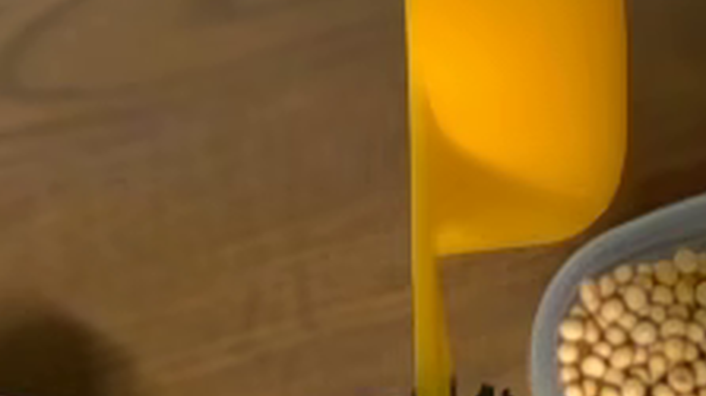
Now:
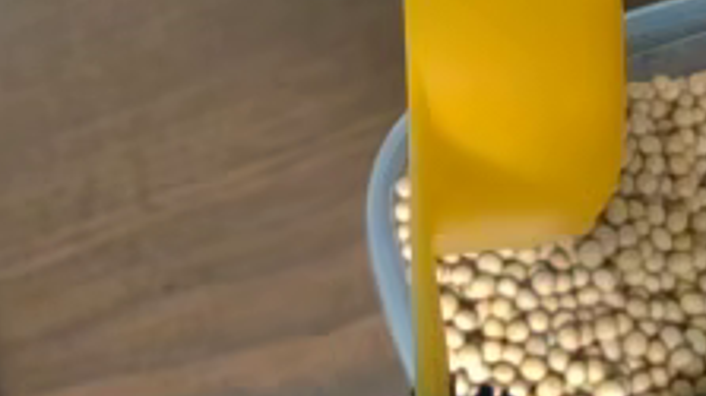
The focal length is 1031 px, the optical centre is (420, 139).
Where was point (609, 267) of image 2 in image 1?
out of view
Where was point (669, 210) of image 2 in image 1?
out of view
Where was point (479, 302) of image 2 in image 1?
out of view
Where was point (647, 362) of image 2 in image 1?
out of view
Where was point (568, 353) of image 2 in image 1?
out of view
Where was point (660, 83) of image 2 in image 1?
out of view
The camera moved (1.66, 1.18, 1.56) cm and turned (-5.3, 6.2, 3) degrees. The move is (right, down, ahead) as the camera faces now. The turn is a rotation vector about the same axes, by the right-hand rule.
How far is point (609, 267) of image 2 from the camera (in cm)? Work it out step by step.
In image 1: out of view, so can't triangulate
Depth by eye ≈ 29.1 cm
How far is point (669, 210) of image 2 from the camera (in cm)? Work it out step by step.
In image 1: out of view, so can't triangulate
Depth by eye ≈ 29.9 cm
